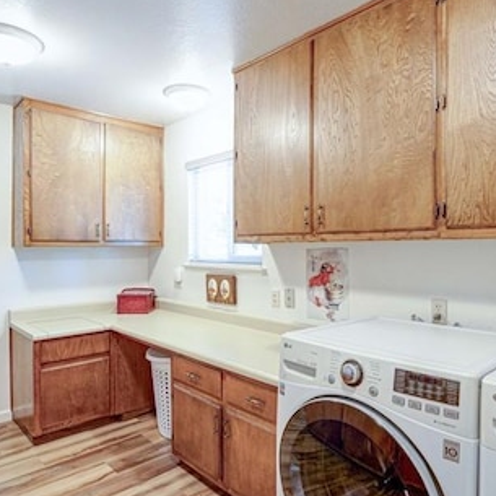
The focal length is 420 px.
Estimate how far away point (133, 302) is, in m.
3.40
